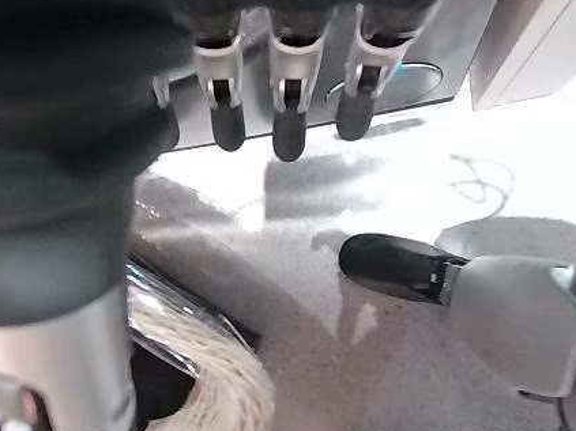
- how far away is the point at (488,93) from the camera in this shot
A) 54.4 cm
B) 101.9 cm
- A)
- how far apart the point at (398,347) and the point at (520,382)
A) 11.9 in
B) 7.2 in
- A)
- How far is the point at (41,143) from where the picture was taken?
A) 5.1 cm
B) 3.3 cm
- A)
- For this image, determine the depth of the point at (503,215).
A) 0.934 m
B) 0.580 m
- B)
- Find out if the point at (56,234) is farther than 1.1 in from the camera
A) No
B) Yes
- B)
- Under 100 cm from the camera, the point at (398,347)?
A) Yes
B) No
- A)
